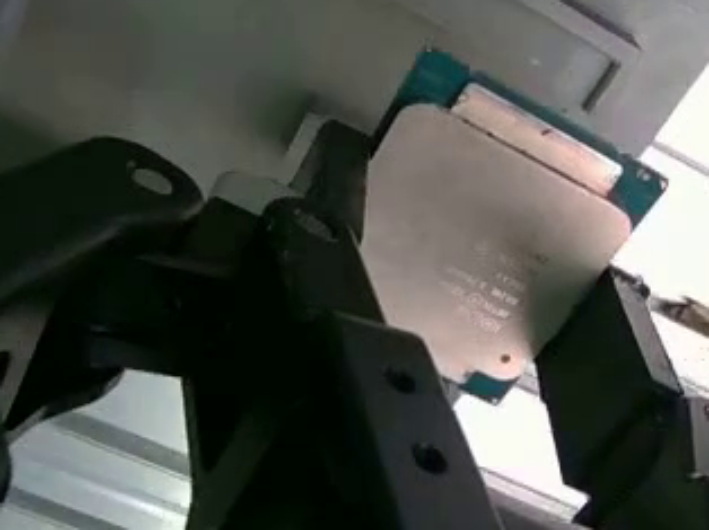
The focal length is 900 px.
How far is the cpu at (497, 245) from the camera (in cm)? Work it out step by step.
Actual size ≈ 4.2 cm
Opposite edges: (365, 169), (583, 294)
Size in pixels = √((583 − 365)² + (294 − 169)²) = 251 px
Distance from the camera = focal length × actual size / size in pixels = 900 × 4.2 / 251 = 15.1 cm
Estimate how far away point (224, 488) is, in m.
0.097
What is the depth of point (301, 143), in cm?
20.3
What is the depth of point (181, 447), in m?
0.275
